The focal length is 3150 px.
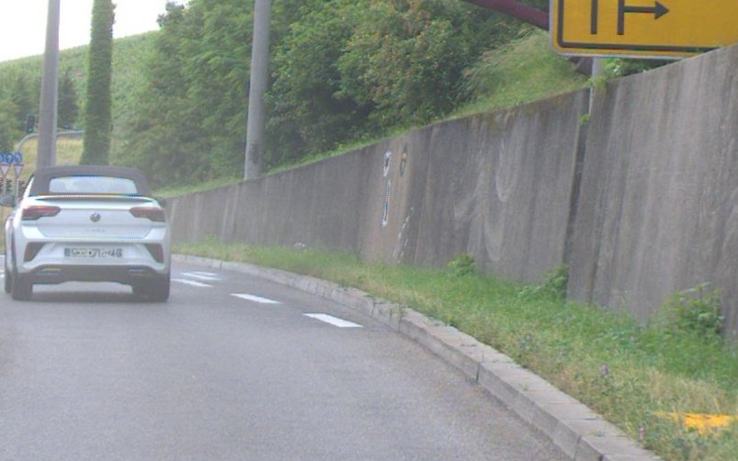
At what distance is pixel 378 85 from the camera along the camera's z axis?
58170mm

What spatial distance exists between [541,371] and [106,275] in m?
13.3

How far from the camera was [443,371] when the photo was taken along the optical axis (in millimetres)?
23131

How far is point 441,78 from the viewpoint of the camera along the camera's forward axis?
5279 cm

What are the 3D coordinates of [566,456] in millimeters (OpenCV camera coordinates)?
(1046, 1193, 16726)

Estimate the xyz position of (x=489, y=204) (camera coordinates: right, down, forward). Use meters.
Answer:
(1.44, -0.31, 37.68)

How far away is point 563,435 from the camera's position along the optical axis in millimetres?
17954

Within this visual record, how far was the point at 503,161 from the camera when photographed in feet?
121

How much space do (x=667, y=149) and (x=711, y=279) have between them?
3514 mm

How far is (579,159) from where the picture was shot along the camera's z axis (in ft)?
102

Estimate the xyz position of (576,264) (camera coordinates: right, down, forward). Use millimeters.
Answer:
(2013, 334, 30479)

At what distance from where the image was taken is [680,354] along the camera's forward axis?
2075 cm

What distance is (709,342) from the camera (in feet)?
68.3

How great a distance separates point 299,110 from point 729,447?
5060cm

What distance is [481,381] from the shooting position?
2236cm
